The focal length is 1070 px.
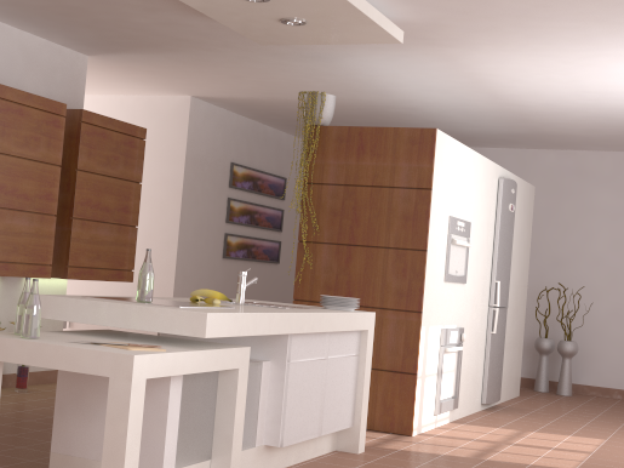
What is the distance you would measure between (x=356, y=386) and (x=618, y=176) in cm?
604

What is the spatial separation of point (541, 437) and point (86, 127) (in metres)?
3.83

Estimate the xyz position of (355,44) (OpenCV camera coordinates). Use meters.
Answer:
(0.28, -1.23, 7.03)

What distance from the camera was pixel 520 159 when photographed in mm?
11603

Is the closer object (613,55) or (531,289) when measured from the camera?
(613,55)

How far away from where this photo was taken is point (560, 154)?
11457 millimetres

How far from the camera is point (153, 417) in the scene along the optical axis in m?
4.28

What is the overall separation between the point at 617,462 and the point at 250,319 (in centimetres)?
320

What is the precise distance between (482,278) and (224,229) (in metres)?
2.93

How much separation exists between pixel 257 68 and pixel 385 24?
2.31m

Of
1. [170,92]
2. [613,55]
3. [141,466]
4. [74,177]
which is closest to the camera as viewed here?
[141,466]

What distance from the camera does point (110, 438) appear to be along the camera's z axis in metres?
3.80

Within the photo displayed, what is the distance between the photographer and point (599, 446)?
7.40 m

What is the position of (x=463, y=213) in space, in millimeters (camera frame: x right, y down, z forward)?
(1091, -146, 7901)

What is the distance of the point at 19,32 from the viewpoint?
24.0 feet

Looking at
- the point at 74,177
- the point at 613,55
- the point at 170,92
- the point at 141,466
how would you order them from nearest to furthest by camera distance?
the point at 141,466, the point at 613,55, the point at 74,177, the point at 170,92

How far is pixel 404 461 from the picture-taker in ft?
19.7

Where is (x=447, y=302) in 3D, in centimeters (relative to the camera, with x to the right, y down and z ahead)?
(94, 48, 764)

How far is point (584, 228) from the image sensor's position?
1132 cm

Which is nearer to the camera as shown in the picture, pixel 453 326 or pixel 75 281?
pixel 453 326

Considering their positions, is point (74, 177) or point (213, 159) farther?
point (213, 159)

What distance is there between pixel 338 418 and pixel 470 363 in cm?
277

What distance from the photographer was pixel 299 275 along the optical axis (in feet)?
24.1
